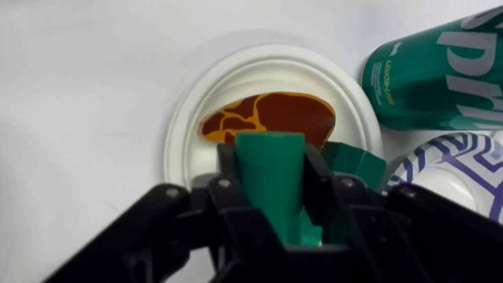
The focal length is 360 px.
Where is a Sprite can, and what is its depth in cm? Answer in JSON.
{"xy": [434, 73], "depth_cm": 19.9}
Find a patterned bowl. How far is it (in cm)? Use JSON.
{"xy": [473, 165], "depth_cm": 25.9}
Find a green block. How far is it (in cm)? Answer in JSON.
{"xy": [270, 184], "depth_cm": 14.8}
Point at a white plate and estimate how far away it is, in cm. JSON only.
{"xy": [174, 131], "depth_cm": 21.7}
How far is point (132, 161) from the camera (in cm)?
22.1
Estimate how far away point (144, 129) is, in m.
0.223
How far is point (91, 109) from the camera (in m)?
0.216
